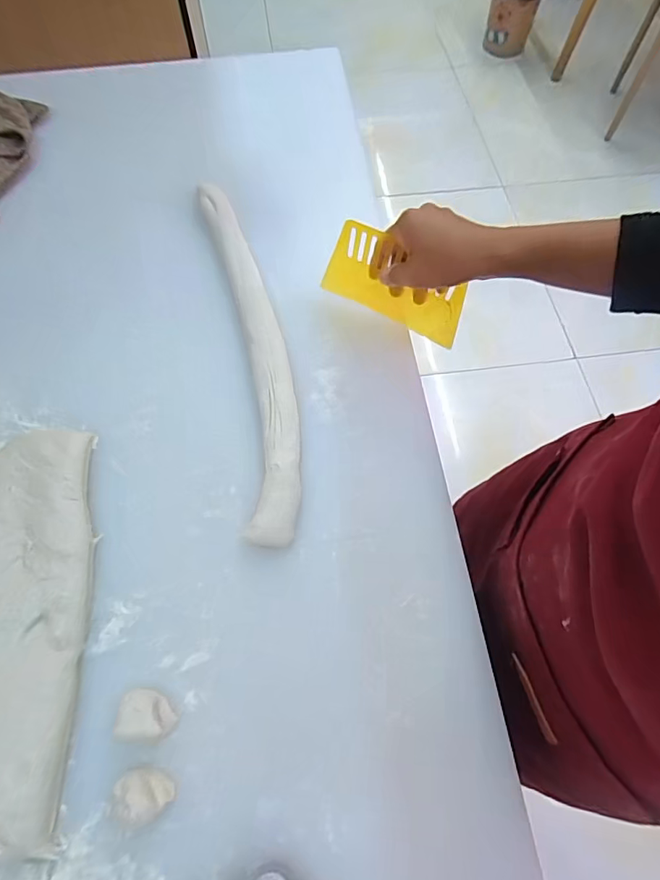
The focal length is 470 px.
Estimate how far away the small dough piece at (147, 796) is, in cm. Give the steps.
Edges: (112, 795), (175, 795)
Real size ~ 4.5 cm
Size in the image = 175 - 112 = 63 px
Depth = focal length * real size / size in the image = 470 * 4.5 / 63 = 33.6 cm
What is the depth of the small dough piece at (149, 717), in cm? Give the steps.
Edges: (116, 716), (178, 716)
Real size ~ 4.6 cm
Size in the image = 178 - 116 = 62 px
Depth = focal length * real size / size in the image = 470 * 4.6 / 62 = 34.9 cm
